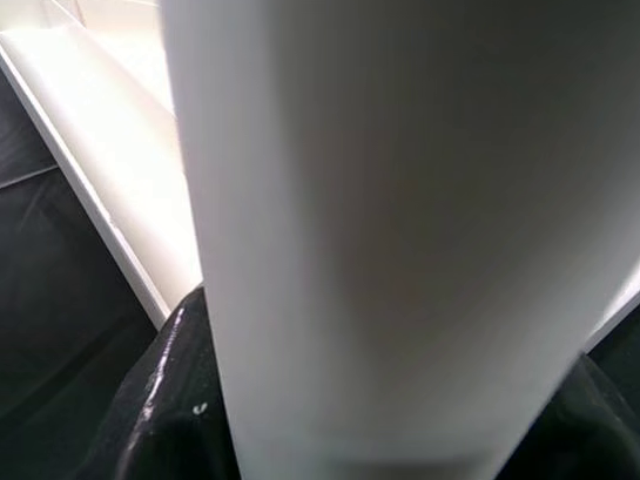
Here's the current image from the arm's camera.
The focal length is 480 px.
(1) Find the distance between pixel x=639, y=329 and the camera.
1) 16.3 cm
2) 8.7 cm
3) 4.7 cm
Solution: 1
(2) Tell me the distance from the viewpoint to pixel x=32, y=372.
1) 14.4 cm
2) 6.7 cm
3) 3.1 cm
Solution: 1
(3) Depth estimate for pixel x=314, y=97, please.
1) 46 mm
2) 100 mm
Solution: 1
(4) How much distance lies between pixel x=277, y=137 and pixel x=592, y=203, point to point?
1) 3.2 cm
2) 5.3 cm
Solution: 1
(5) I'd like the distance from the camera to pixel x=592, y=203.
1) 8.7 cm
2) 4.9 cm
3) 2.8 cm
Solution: 2
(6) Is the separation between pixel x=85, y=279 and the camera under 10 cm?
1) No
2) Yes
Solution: 1
